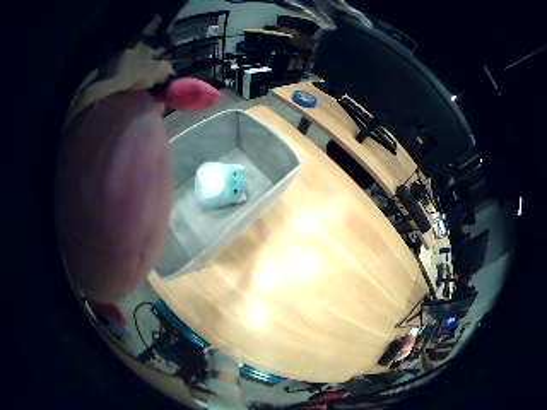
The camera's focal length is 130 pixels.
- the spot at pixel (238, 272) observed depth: 28 cm.
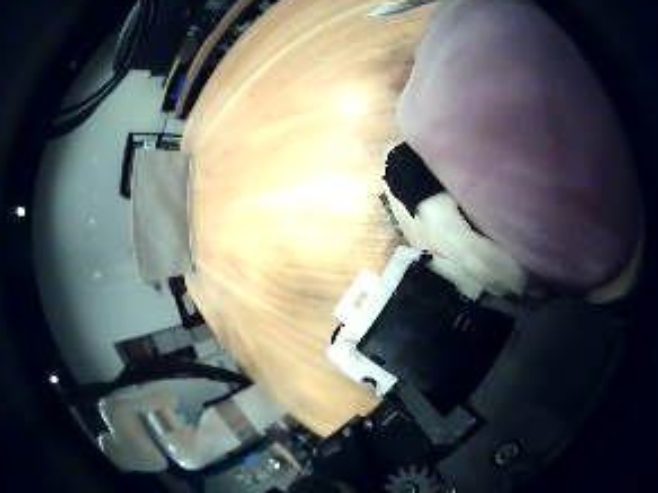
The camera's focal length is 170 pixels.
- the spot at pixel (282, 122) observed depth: 11 cm.
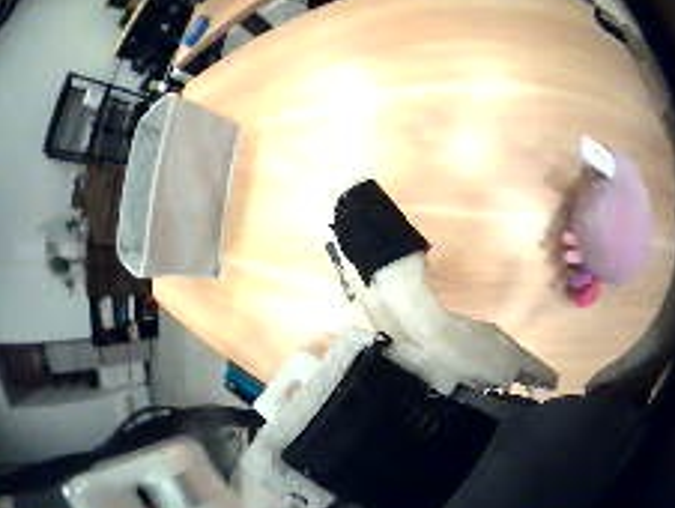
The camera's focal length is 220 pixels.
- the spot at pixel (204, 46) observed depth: 41 cm.
